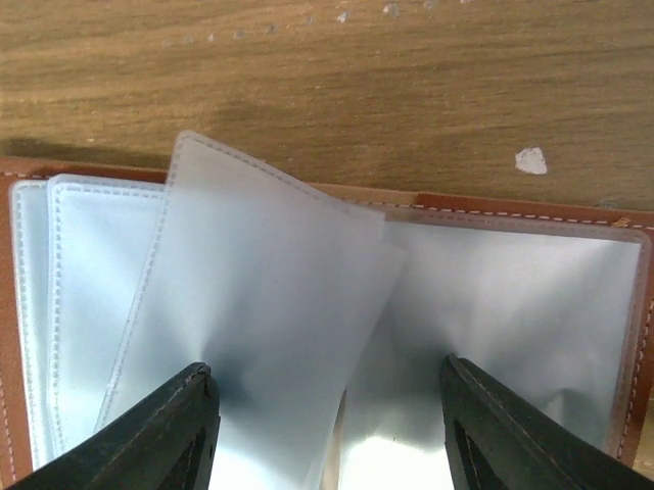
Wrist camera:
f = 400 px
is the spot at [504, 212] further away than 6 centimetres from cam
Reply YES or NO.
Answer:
YES.
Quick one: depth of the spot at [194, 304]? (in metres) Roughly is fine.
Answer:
0.09 metres.
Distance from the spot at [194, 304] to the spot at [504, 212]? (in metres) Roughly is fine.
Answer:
0.07 metres.
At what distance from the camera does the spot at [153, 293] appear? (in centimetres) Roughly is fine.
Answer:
9 centimetres.
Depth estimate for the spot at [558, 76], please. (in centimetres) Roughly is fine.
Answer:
8 centimetres.
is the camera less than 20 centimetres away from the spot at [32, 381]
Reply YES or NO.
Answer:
YES.
